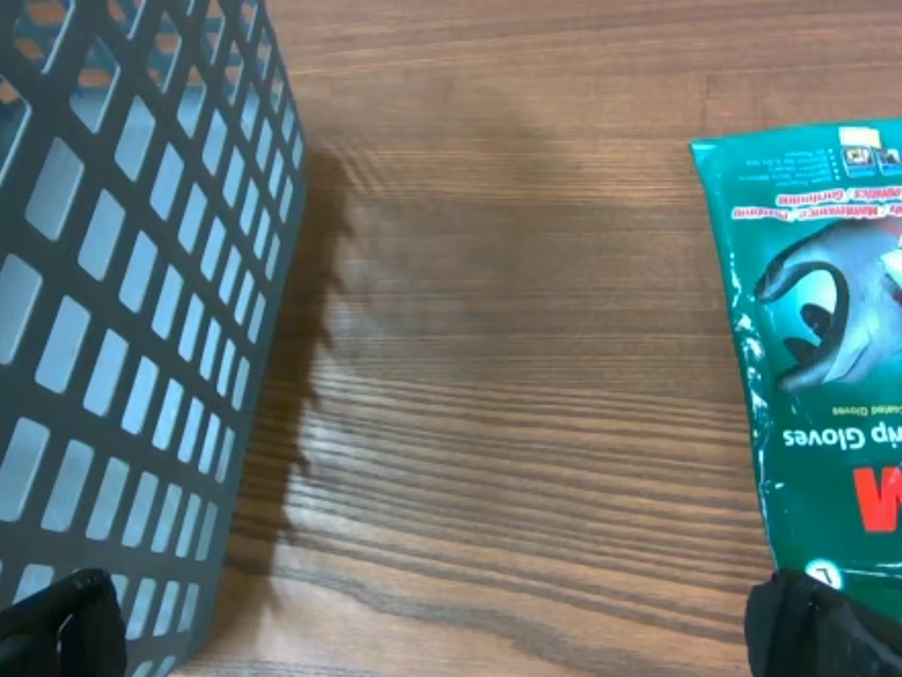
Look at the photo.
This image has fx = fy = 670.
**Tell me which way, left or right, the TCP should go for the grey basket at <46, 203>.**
Left, I think.

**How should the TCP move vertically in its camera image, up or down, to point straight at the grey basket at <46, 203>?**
The gripper should go up.

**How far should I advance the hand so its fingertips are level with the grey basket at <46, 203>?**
About 10.7 centimetres, forward only.

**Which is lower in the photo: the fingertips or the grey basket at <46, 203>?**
The fingertips are lower in the photo.

